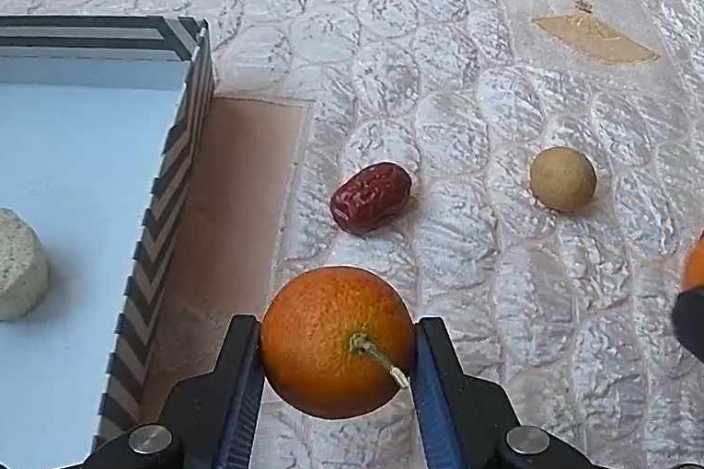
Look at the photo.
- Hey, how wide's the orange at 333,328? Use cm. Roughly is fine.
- roughly 3 centimeters
